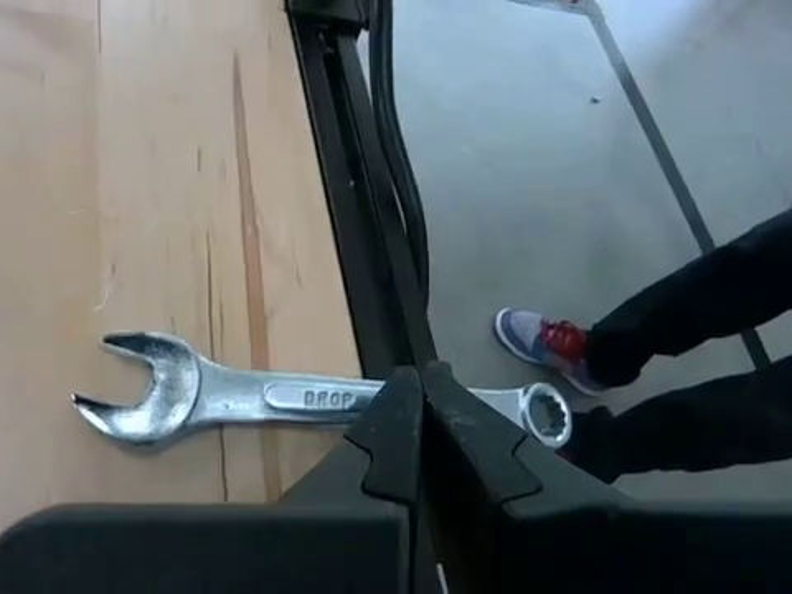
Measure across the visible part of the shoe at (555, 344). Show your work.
Actual size ≈ 10.0 cm
Edges: (544, 366), (567, 322)
Size in the image = √((567 − 544)² + (366 − 322)²) = 50 px
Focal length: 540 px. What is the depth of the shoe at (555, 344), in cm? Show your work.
Distance = focal length × actual size ÷ size in the image = 540 × 10.0 ÷ 50 = 108.0 cm
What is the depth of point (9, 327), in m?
0.10
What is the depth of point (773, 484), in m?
1.18
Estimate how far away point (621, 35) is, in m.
1.73
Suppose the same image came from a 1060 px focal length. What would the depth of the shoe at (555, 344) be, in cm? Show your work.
Distance = focal length × actual size ÷ size in the image = 1060 × 10.0 ÷ 50 = 212.0 cm
